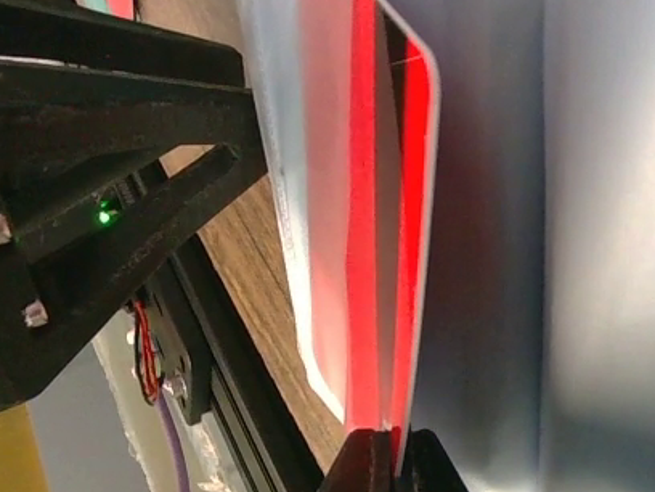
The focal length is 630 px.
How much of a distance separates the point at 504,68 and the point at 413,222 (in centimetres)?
2.7

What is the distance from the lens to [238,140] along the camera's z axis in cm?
13.3

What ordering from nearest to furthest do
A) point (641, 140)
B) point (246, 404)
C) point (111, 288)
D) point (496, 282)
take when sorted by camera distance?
point (641, 140)
point (496, 282)
point (111, 288)
point (246, 404)

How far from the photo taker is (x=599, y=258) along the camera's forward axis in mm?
78

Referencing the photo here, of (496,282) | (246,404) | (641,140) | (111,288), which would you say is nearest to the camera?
(641,140)

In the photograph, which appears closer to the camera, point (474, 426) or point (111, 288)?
point (474, 426)

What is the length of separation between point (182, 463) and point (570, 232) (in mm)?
336

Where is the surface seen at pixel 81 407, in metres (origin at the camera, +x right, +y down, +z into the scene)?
(-1.335, 0.879, 3.535)

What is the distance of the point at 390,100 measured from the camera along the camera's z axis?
0.097 metres

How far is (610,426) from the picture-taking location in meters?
0.084

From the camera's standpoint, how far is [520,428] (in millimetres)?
101

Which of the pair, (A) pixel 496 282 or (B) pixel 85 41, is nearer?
(A) pixel 496 282

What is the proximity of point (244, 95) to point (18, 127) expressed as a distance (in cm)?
4.6

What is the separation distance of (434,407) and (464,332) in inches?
0.64

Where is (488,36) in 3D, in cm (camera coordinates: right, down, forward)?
(2.2, -2.9, 8.3)

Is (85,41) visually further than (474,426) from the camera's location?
Yes

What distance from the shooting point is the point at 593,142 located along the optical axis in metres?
0.074

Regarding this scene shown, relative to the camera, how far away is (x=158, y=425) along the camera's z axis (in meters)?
0.495

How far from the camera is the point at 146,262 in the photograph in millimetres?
133

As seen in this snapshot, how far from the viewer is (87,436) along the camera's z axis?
3440 mm

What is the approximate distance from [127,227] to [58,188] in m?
0.026

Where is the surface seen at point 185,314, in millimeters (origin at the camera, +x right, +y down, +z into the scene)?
(-62, 30, 284)

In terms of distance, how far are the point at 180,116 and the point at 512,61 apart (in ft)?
0.209
